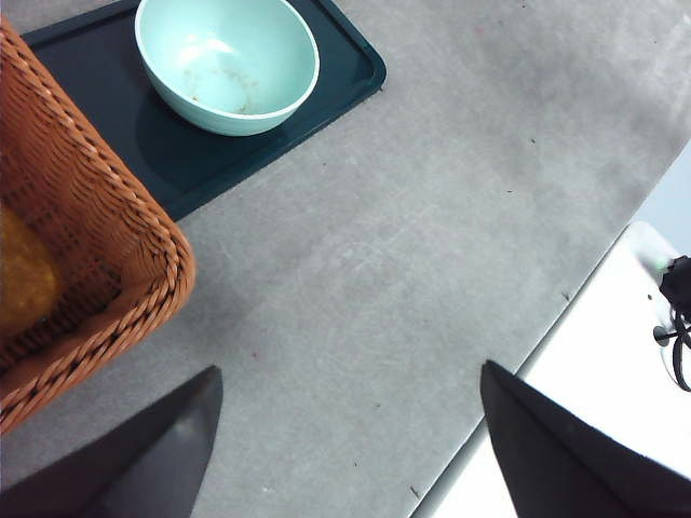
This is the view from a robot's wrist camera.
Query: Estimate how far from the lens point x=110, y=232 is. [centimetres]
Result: Depth: 28.5 cm.
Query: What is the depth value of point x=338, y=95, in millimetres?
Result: I'd say 418 mm.
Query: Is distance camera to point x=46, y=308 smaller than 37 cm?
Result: yep
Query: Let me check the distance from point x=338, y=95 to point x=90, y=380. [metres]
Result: That's roughly 0.285 m.
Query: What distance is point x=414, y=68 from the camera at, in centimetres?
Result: About 46.6 cm.
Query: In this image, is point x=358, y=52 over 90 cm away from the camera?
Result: nope
